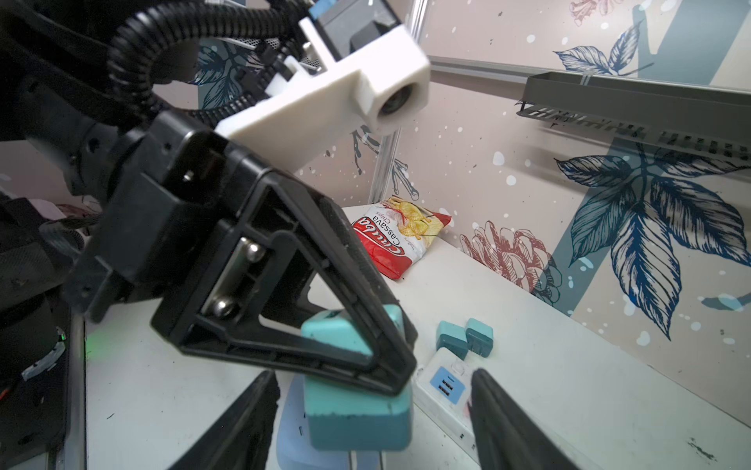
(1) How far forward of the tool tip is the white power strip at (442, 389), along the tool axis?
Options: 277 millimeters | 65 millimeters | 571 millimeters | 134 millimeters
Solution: 134 millimeters
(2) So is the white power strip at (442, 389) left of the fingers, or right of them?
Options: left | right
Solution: right
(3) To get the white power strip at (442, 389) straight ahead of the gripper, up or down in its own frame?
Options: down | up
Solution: down
